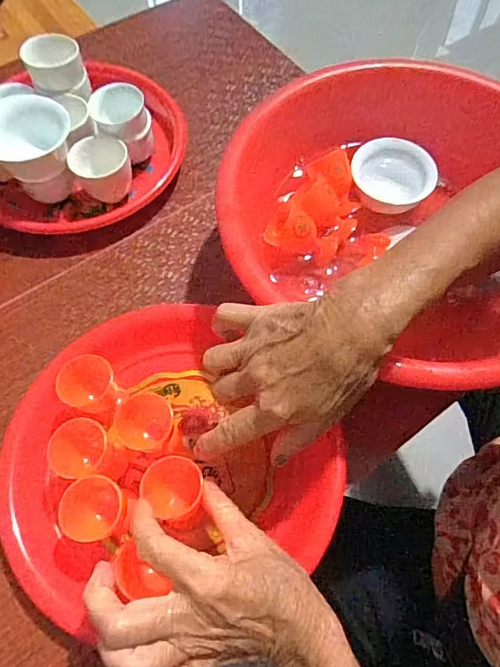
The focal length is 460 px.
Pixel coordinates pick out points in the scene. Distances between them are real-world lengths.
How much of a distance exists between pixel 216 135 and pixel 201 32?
190mm

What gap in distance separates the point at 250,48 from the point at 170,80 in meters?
0.128

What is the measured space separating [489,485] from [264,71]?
549 mm

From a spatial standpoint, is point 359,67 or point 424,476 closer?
point 359,67

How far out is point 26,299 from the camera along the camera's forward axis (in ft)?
1.471

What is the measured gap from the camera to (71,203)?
0.489m

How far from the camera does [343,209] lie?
437mm

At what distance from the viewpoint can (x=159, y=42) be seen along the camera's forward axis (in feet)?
1.988

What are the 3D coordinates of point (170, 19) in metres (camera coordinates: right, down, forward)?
(-0.103, -0.416, 0.629)

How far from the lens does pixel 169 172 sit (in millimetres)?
478

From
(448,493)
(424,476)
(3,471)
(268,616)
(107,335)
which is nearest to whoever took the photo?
(268,616)

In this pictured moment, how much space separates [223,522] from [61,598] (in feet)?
0.423

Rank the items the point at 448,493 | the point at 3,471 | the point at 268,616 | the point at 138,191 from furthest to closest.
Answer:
the point at 138,191 → the point at 448,493 → the point at 3,471 → the point at 268,616

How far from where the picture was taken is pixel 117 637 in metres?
0.245

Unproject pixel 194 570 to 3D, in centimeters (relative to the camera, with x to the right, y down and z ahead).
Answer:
(-3.1, 13.2, 25.3)

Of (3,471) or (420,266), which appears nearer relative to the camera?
(420,266)

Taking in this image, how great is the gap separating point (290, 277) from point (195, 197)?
0.167 meters

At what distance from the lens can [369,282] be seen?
0.265 meters

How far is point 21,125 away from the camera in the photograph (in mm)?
456

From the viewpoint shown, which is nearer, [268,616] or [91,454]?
[268,616]

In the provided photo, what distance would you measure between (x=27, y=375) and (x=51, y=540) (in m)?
0.148

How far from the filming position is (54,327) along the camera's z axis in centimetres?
44.0

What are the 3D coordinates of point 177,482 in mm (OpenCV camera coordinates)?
(-54, 112, 345)
